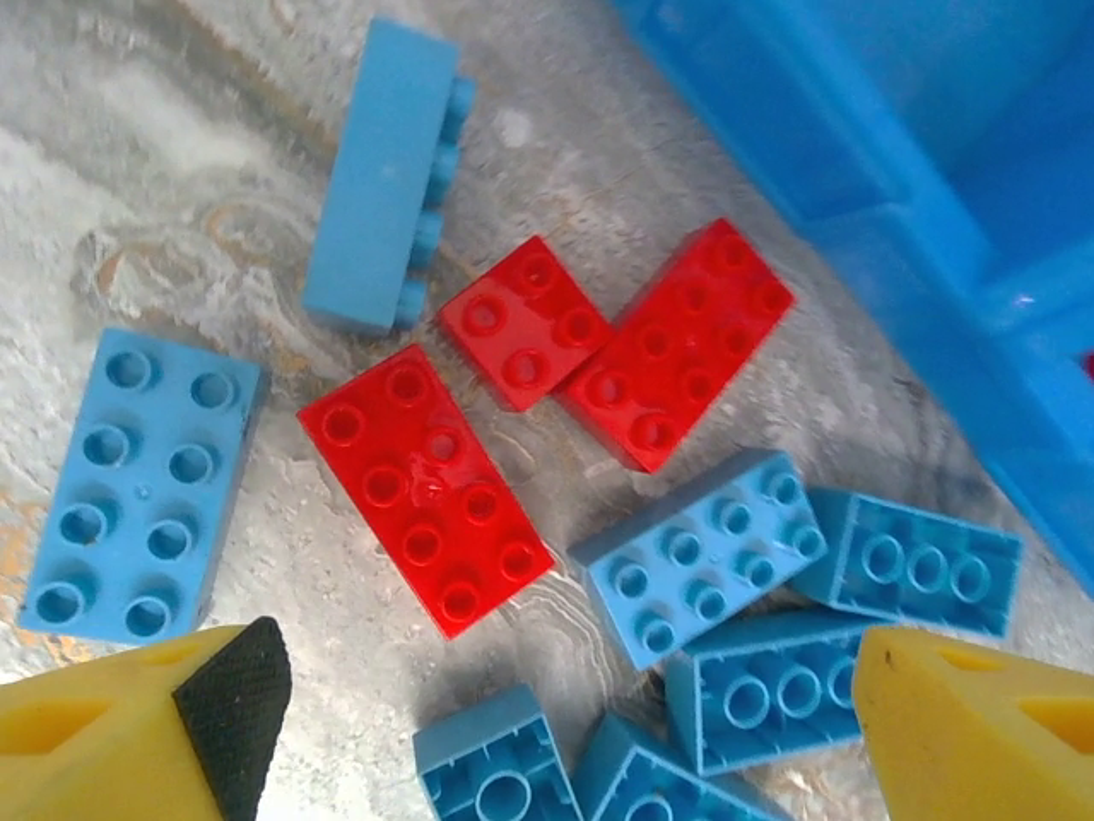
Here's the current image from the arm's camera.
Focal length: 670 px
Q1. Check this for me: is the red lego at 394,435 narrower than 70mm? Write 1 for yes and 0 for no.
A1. 1

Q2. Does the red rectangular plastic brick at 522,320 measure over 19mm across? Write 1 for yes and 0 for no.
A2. 1

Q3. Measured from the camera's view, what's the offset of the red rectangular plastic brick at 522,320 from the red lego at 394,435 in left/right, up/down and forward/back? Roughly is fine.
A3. right by 29mm, up by 27mm, forward by 9mm

